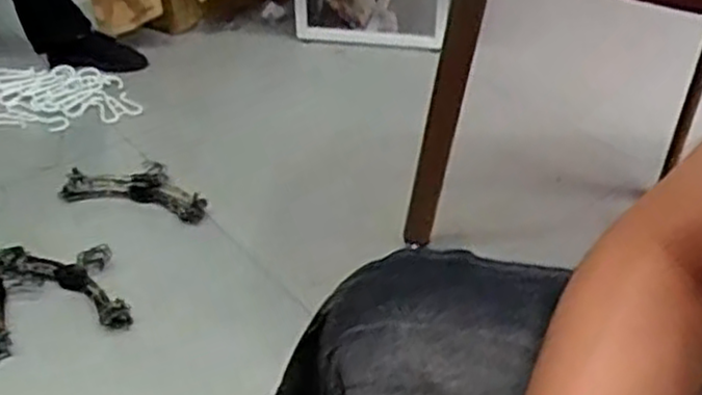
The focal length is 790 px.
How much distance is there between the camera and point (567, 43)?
1300mm

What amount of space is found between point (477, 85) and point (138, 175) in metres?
0.67

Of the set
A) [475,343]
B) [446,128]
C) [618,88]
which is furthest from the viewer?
[618,88]

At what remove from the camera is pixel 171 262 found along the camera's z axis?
1326 millimetres

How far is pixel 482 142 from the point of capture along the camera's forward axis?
1279 mm

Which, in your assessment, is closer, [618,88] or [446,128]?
[446,128]

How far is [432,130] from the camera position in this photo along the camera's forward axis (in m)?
1.19

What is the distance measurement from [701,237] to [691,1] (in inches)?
9.60

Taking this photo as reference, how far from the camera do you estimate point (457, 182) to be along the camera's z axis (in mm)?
1295

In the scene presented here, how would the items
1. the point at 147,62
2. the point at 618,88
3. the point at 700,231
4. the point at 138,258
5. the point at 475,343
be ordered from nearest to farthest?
the point at 700,231 → the point at 475,343 → the point at 138,258 → the point at 618,88 → the point at 147,62

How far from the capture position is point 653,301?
1.285 ft

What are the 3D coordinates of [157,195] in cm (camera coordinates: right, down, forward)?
(-36.0, -0.3, 145.9)

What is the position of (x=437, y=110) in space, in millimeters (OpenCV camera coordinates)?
(128, -129, 1164)

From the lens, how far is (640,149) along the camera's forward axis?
157.3cm

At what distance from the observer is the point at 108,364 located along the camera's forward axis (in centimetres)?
121.4

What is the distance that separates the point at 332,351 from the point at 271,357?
0.79 metres

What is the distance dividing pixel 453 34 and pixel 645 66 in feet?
1.88

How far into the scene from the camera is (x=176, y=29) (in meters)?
2.04

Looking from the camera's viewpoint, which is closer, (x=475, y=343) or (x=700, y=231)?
(x=700, y=231)

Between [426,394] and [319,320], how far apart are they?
0.10 m

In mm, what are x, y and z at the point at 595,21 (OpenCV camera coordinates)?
(412, -297, 1324)

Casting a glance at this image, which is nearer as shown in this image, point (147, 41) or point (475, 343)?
point (475, 343)

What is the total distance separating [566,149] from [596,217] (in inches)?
7.87
